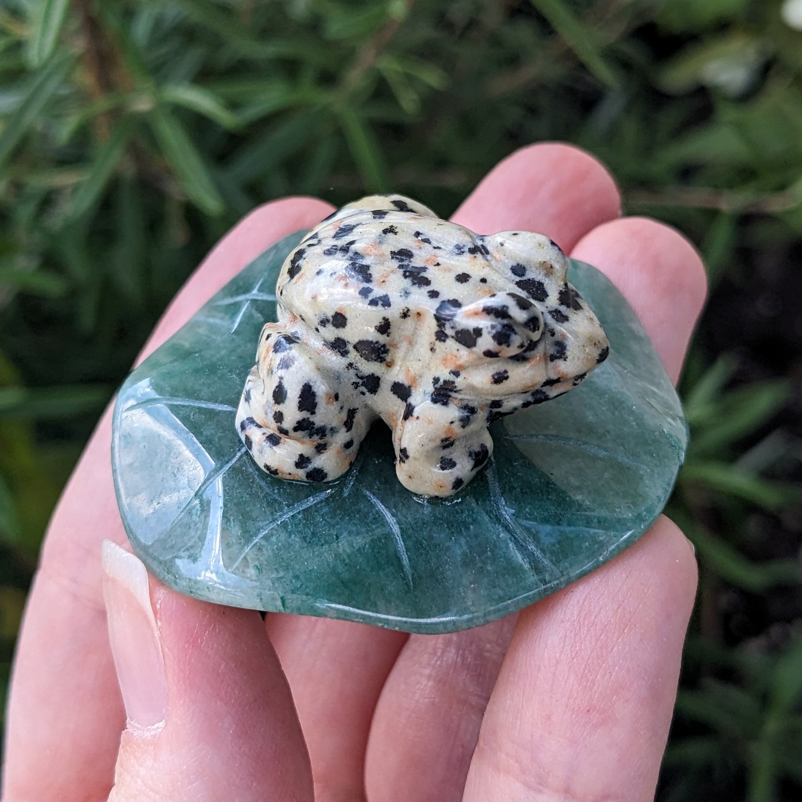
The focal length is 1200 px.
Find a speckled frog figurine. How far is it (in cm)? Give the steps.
Pixel: (410, 342)
Edge pixels: (240, 404), (573, 291)
Span in the image = sqrt((573 - 240)^2 + (404 - 291)^2) = 352 px
Real span ≈ 3.3 cm
Depth = focal length * real span / span in the image = 1200 * 3.3 / 352 = 11.2 cm
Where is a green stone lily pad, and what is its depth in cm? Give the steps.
Pixel: (369, 515)
Edge pixels: (116, 482), (670, 482)
Span in the image = 670 - 116 = 554 px
Real span ≈ 5.3 cm
Depth = focal length * real span / span in the image = 1200 * 5.3 / 554 = 11.5 cm
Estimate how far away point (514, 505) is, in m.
0.117
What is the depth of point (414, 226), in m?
0.114
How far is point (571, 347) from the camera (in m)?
0.110
